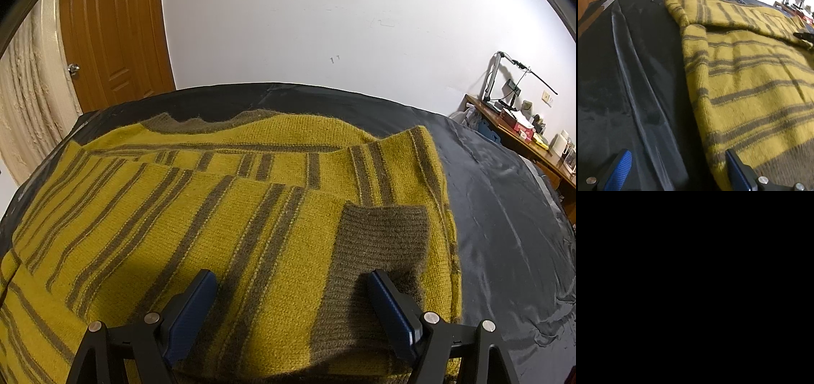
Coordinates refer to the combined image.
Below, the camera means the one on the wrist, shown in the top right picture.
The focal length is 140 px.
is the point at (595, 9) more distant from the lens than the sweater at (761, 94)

yes

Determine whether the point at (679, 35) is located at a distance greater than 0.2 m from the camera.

yes

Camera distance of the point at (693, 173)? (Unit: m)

0.126 m.

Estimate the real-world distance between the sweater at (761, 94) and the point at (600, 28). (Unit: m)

Just about 0.353 m.

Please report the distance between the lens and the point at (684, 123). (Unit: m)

The camera is 0.156 m from the point at (684, 123).

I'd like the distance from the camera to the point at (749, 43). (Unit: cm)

Looks like 24.2 cm.

